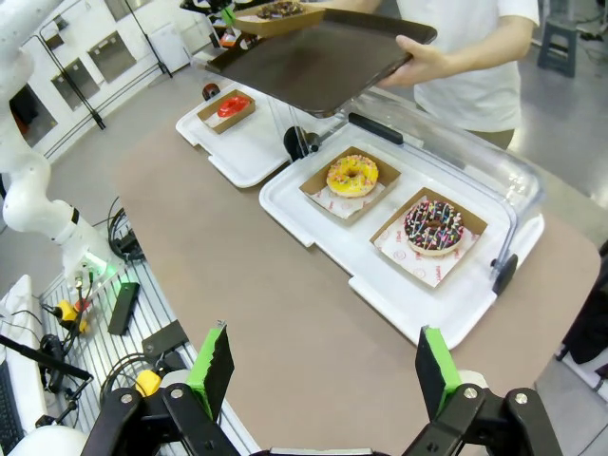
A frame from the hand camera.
How far away does the white display tray seen at x=399, y=286 sit from the point where this was shot? Answer: about 49.2 cm
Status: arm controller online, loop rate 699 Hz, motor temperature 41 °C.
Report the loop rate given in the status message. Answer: The loop rate is 699 Hz.
In this picture, how far from the camera is the surface at x=567, y=35? Answer: about 169.7 cm
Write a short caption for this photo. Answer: A robot gripper faces a table of donuts on white trays while a person holds a dark serving tray.
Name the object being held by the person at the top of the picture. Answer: It is a dark brown rectangular tray.
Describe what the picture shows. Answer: Seen from above a gripper with green-edged fingers, a brown table holds white trays with donuts in small cardboard boxes, while a person in a white shirt stands behind it holding a dark tray and part of a white robot arm is visible at the left.
